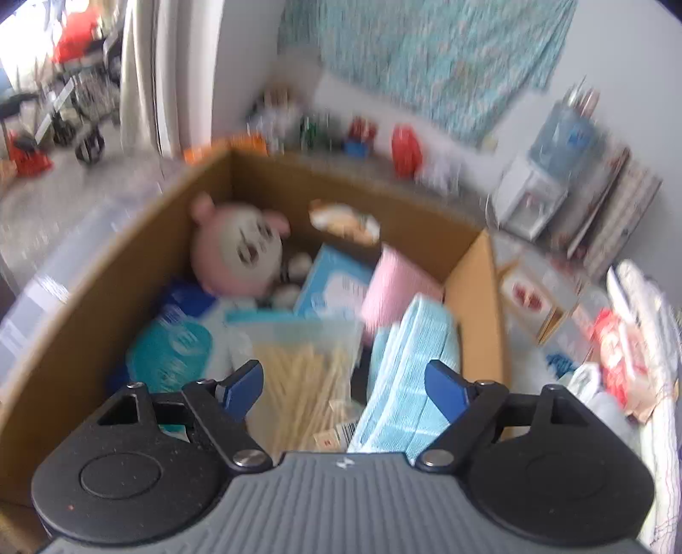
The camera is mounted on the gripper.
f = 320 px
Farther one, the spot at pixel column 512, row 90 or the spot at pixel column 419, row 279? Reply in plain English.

Comparing how far the spot at pixel column 512, row 90 and the spot at pixel column 419, row 279 are from the camera, the farther is the spot at pixel column 512, row 90.

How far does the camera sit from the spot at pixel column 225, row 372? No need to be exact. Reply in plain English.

The z-distance from the camera to the spot at pixel column 225, row 372 is 225 mm.

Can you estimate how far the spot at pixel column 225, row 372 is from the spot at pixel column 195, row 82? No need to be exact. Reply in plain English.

The estimated distance from the spot at pixel column 225, row 372 to the spot at pixel column 195, row 82 is 1345 mm.

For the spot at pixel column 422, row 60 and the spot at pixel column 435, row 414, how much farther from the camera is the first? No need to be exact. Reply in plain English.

The additional distance from the camera to the spot at pixel column 422, row 60, beyond the spot at pixel column 435, row 414, is 1014 mm.

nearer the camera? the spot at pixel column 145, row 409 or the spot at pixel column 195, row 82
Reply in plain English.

Between the spot at pixel column 145, row 409 and the spot at pixel column 195, row 82, the one closer to the camera is the spot at pixel column 145, row 409.

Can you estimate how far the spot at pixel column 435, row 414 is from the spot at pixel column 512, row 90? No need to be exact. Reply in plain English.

The Euclidean distance from the spot at pixel column 512, row 90 to the spot at pixel column 435, row 414 measures 1651 mm.

